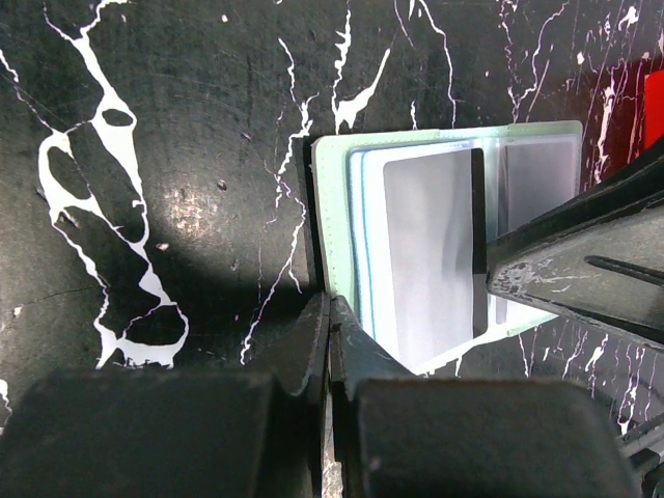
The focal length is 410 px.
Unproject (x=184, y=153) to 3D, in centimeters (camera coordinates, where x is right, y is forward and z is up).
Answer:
(-4.5, 12.0, 3.0)

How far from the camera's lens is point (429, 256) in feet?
0.540

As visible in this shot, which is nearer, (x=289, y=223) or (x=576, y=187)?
(x=289, y=223)

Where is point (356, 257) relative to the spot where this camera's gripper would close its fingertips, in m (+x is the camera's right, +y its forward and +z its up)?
(0.010, 0.001, 0.017)

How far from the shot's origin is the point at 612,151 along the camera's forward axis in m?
0.244

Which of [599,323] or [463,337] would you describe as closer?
[599,323]

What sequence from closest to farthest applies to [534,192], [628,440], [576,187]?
[534,192]
[576,187]
[628,440]

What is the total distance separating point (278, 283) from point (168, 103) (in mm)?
67

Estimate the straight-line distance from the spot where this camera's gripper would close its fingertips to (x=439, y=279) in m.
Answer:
0.051

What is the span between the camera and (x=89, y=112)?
10.7 cm

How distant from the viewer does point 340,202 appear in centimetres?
14.6

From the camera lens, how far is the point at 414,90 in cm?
16.0

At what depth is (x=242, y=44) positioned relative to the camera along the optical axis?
12.4 centimetres

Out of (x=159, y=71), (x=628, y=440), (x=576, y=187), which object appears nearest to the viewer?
(x=159, y=71)

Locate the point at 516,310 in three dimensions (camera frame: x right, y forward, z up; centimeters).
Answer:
(9.0, 19.8, -2.8)

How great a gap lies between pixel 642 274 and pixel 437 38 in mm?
118

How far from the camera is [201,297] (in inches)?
5.10

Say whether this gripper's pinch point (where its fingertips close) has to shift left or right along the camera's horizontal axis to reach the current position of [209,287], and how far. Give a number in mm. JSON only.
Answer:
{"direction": "left", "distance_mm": 38}

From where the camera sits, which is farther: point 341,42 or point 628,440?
point 628,440

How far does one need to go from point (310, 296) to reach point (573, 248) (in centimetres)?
9.8

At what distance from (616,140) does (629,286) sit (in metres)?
0.144

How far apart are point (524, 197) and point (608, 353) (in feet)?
0.551

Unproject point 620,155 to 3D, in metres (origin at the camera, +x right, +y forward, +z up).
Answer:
(0.179, 0.250, 0.061)

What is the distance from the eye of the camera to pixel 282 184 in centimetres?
13.8

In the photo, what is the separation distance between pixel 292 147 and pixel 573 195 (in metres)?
0.162

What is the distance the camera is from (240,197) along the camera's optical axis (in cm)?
13.1

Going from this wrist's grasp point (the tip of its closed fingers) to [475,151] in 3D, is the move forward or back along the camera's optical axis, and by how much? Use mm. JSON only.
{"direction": "forward", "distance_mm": 20}
